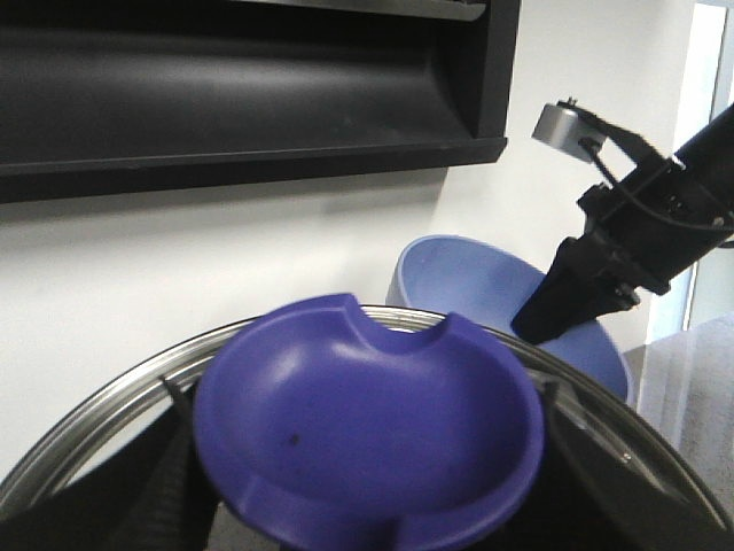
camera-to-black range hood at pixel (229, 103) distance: 15 inches
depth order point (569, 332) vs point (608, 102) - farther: Point (608, 102)
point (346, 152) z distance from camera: 17 inches
